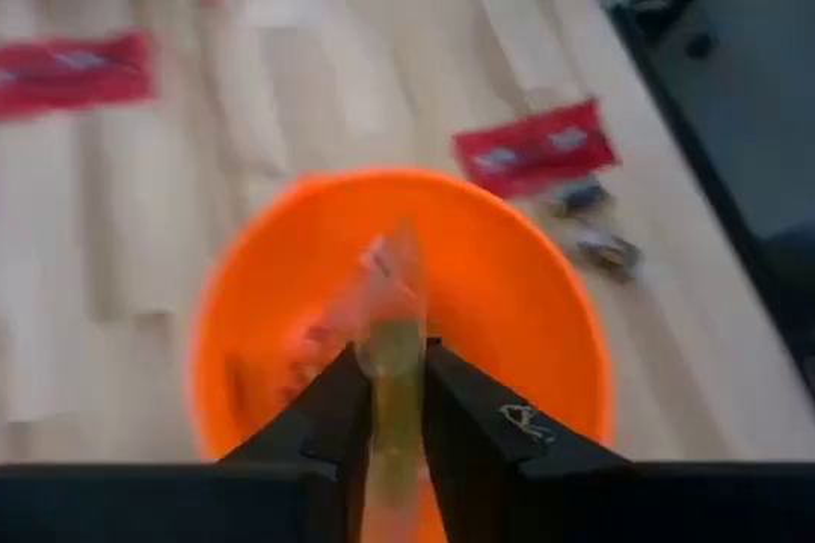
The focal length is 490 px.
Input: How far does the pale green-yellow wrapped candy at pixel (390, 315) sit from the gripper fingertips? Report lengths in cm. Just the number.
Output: 1.5
